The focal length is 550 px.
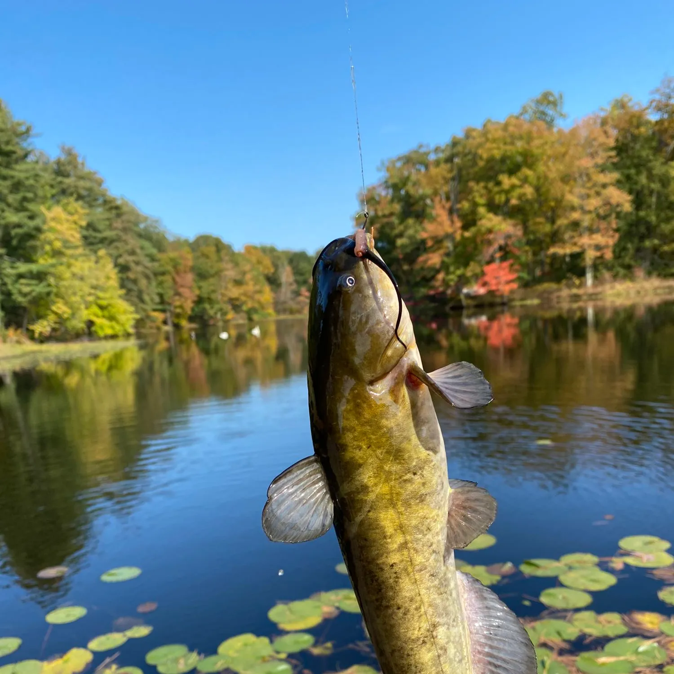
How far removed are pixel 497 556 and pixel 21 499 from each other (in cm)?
649

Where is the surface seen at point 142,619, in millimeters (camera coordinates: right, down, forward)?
(-1549, 2246, 4340)

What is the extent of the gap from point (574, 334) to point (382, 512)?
19340 millimetres

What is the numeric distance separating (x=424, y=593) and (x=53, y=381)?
20914 millimetres

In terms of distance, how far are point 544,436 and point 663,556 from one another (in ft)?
12.3

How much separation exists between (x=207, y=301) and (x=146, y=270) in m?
13.1

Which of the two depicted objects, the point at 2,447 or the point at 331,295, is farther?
the point at 2,447

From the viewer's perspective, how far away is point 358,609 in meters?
4.32

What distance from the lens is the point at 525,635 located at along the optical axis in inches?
64.9

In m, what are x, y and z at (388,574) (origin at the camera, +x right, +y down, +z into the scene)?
(0.14, 0.65, 1.49)

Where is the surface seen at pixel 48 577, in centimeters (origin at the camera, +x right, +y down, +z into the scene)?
(-278, 231, 525)

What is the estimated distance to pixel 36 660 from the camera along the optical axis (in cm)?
384

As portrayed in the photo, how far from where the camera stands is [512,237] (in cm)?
3866

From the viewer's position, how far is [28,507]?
7.28 meters

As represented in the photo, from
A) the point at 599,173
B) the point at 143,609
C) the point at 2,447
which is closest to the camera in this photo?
the point at 143,609

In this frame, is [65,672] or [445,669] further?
[65,672]

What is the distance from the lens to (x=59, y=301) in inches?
1411

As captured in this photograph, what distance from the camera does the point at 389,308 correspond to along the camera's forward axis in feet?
4.75

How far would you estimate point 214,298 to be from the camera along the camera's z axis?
67250mm

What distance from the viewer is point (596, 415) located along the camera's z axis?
8.76 metres

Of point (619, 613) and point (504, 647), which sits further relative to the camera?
point (619, 613)

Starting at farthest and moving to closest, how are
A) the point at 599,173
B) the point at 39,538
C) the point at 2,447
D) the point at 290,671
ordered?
the point at 599,173
the point at 2,447
the point at 39,538
the point at 290,671

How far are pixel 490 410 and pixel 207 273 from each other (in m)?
60.2
